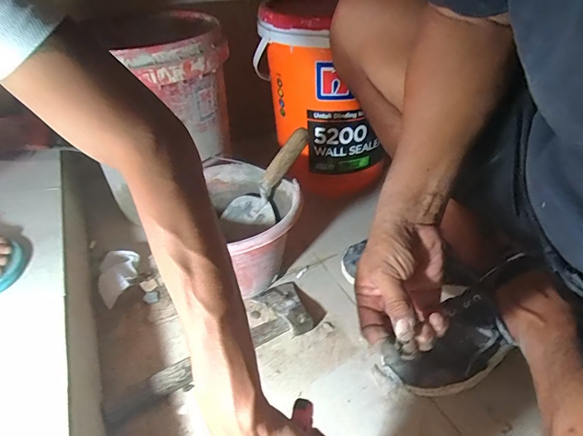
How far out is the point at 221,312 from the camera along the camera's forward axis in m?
0.29

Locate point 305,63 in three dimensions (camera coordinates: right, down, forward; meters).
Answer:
(0.028, -0.301, 0.726)

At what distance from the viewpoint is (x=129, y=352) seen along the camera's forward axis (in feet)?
1.89

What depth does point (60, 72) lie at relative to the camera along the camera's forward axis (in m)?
0.28

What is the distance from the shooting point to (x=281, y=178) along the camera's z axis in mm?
650

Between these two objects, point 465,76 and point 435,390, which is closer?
point 465,76

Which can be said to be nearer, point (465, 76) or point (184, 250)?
point (184, 250)

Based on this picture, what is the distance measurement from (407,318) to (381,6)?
39.3 centimetres

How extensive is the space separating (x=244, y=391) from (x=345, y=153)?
2.033ft

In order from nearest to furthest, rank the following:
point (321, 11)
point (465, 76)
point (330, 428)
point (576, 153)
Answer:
point (576, 153)
point (465, 76)
point (330, 428)
point (321, 11)

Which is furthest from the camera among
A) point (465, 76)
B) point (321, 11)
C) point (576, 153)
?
point (321, 11)

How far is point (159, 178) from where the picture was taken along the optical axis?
11.67 inches

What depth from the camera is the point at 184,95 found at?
65.3cm

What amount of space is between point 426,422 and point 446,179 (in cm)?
32.2

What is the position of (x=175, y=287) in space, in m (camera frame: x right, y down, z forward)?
(-0.093, 0.056, 0.302)

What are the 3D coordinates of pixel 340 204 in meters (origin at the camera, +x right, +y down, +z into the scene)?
(0.123, -0.035, 0.934)

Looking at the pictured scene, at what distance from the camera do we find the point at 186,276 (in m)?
0.29

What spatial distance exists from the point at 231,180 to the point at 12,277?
37.3 cm

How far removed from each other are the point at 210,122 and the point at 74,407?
511mm

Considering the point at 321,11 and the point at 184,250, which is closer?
the point at 184,250

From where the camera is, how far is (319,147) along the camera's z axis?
0.81m

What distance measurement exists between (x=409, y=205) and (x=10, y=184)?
2.417ft

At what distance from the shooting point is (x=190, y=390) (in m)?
0.53
